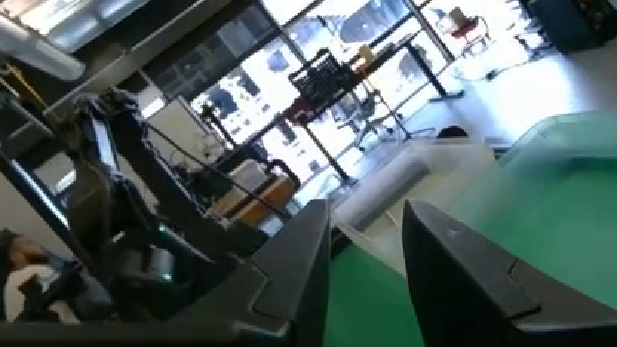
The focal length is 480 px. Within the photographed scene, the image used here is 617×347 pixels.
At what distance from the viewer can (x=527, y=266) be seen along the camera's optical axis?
0.242 ft

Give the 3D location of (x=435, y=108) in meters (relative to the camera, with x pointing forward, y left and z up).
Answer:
(4.684, -1.250, 0.637)

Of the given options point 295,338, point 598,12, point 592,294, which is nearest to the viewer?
point 295,338

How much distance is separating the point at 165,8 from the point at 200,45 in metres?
0.47

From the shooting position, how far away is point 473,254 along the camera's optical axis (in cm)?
7.7

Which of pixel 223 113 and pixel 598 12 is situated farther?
pixel 223 113

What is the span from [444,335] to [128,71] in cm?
490.6

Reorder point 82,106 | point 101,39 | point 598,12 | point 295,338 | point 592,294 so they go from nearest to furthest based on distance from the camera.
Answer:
point 295,338, point 592,294, point 82,106, point 598,12, point 101,39

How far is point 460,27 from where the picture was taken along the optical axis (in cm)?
460.8

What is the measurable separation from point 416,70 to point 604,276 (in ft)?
14.78

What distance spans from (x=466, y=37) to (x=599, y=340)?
16.349 ft

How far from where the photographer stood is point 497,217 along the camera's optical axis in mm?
485

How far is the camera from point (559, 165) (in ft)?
1.62

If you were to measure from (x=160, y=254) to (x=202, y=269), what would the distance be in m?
0.05

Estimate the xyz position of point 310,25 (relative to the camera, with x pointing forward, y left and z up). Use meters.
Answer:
(4.633, -0.023, 1.436)

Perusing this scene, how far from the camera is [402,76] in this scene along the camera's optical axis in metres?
4.62

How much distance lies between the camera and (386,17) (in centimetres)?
464.5

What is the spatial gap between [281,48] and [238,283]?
4732 mm

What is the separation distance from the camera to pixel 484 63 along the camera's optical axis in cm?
460.3

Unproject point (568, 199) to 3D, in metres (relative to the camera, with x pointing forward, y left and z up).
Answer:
(0.444, -0.246, -0.025)

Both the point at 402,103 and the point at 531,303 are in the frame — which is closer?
the point at 531,303

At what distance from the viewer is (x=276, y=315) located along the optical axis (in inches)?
2.36

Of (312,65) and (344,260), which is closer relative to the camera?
(344,260)
